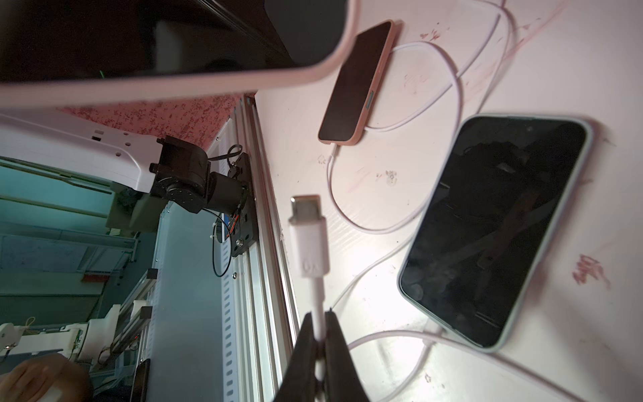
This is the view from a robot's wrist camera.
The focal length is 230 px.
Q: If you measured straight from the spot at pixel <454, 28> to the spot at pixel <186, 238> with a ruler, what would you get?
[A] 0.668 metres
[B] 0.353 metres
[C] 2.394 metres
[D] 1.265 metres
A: A
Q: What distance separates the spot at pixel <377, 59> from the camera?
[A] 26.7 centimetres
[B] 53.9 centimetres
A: A
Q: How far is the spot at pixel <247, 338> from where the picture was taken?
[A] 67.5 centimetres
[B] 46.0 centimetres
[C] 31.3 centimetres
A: C
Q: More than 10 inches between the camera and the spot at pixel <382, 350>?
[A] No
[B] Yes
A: A
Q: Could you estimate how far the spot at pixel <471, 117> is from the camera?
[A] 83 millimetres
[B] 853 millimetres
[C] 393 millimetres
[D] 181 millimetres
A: D
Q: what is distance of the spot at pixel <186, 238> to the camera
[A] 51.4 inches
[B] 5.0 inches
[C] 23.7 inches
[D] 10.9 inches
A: C
